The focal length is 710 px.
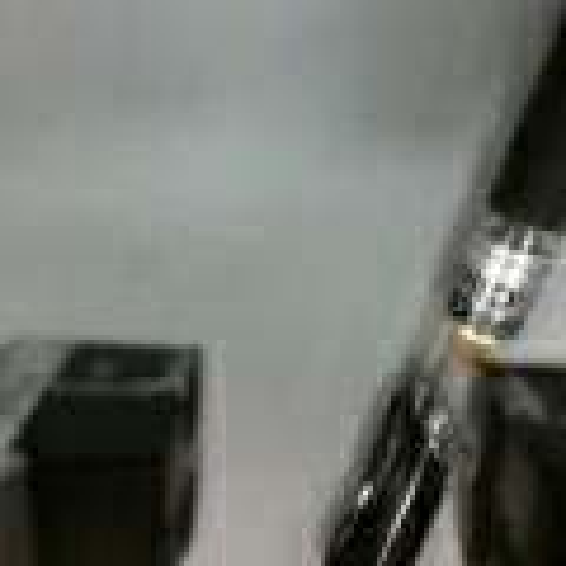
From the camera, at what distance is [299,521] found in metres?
0.142

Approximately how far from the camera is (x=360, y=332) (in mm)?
121

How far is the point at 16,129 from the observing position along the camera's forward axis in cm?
11.1

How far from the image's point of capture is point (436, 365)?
0.116 m

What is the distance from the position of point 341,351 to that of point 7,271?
5.8cm

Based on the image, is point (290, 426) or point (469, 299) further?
point (290, 426)

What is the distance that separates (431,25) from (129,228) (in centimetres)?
5.5

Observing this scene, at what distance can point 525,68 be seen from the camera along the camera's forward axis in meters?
0.099

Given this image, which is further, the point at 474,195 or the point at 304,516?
the point at 304,516

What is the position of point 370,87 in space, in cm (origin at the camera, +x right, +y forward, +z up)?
(0.9, 10.1, 3.1)

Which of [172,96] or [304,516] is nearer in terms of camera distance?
[172,96]

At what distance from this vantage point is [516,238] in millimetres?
100

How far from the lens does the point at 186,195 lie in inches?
4.44

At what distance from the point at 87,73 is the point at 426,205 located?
0.054 m

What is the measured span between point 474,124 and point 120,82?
52mm

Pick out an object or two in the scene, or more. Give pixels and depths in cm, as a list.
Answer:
- pen (474,294): 10.4 cm

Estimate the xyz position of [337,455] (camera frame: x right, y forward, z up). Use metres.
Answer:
(0.006, 0.134, -0.028)

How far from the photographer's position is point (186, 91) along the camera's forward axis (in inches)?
4.14
